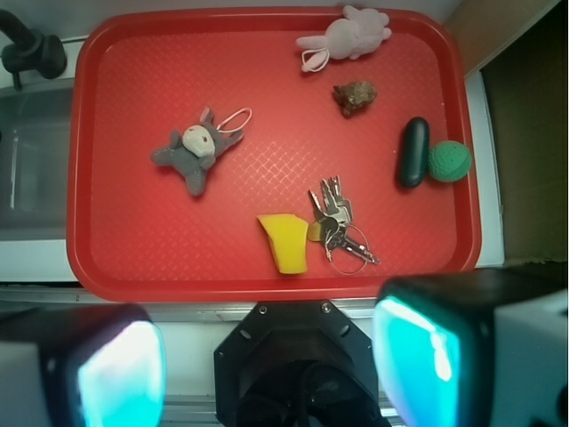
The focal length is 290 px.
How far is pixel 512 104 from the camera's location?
0.910 ft

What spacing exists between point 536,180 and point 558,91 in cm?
8.3

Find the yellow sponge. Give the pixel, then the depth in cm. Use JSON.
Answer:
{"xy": [284, 243], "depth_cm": 27.3}

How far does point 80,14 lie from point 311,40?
244mm

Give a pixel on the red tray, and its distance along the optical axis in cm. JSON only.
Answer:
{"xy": [268, 285], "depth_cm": 27.8}

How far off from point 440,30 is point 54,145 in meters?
0.432

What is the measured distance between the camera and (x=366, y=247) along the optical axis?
11.43 inches

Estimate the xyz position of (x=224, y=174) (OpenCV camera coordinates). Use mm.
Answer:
(-46, -43, 294)

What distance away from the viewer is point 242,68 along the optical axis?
0.304m

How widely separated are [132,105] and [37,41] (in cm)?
11.9

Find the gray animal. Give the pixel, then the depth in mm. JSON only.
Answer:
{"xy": [196, 149], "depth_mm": 258}

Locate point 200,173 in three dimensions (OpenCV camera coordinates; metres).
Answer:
(-0.064, -0.040, 0.268)

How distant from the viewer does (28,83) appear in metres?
0.300

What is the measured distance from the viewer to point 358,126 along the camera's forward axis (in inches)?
11.86

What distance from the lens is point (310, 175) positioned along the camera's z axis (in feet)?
0.972

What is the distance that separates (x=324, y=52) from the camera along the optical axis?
29.0cm

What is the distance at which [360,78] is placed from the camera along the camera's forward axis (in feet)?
1.003
